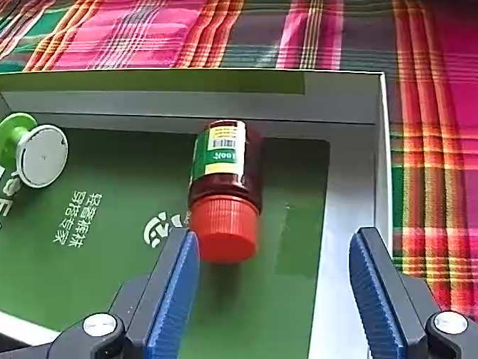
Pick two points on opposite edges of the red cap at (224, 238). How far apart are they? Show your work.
Real size ≈ 2.8 cm
Opposite edges: (224, 195), (224, 263)
Size in the image = 263 - 195 = 68 px
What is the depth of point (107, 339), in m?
0.07
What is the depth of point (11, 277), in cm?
18.3
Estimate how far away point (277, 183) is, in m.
0.21
